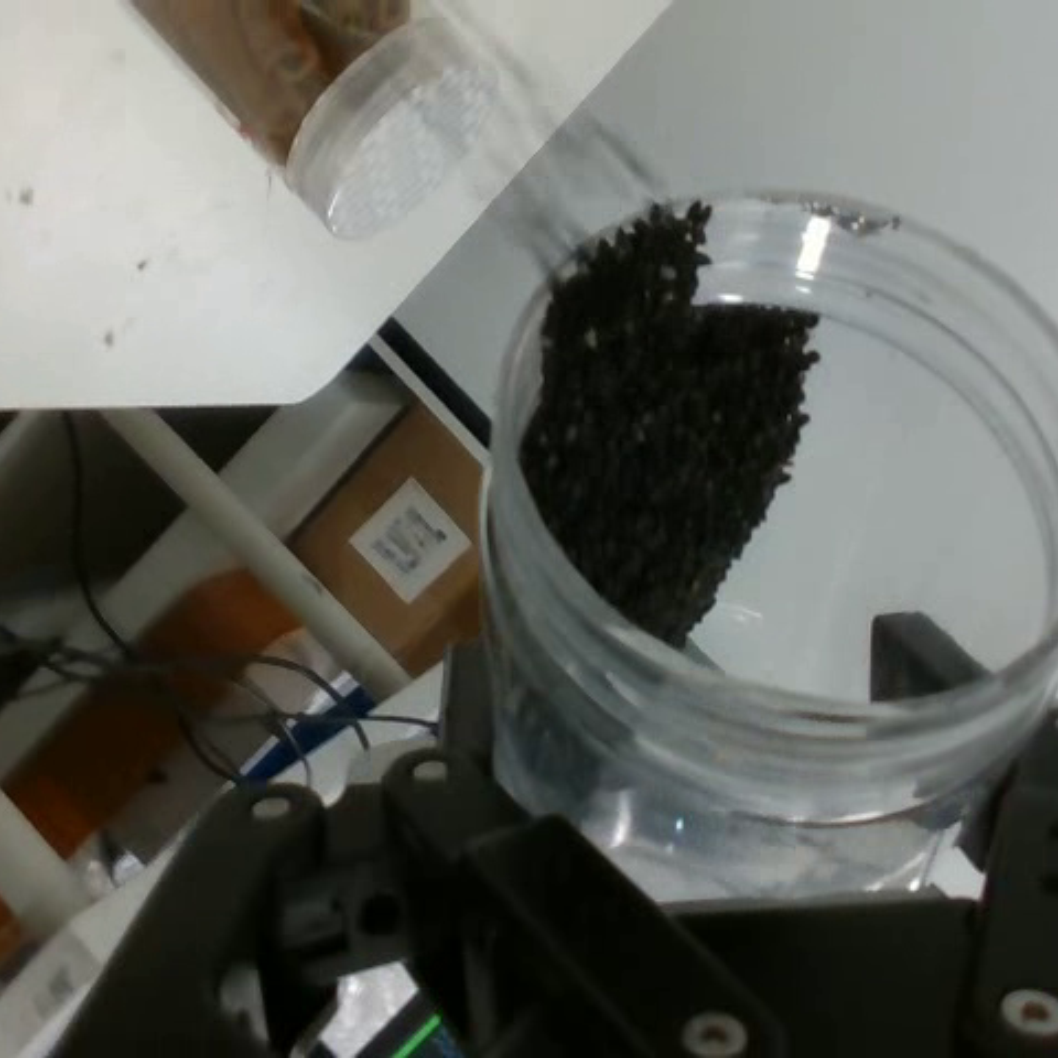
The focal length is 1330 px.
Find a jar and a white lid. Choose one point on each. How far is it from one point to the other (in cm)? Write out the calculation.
Jar: at (362, 98), depth ≈ 34.4 cm
White lid: at (382, 137), depth ≈ 35.0 cm
Difference in the image plane ≈ 1.0 cm
Depth difference = 35.0 - 34.4 = 0.6 cm
Straight-line distance = √(difference in the image plane² + depth difference²) = √(1.0² + 0.6²) = 1.2 cm
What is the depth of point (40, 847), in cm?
78.1
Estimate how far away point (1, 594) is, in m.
1.519
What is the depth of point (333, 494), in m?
1.449
